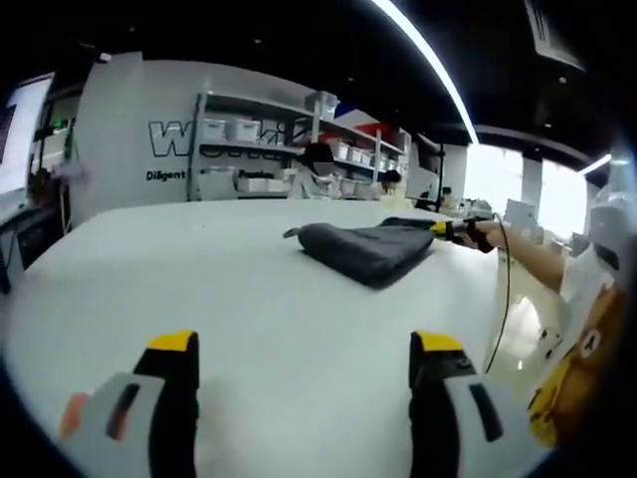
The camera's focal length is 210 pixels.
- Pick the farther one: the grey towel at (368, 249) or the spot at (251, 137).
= spot at (251, 137)
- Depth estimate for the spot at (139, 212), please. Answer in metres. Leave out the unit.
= 0.654
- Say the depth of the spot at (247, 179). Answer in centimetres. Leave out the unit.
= 242.5
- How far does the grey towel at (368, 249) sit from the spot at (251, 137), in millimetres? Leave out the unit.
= 2249
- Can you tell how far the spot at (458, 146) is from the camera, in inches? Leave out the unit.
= 186.2
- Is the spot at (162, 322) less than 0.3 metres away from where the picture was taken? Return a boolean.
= true
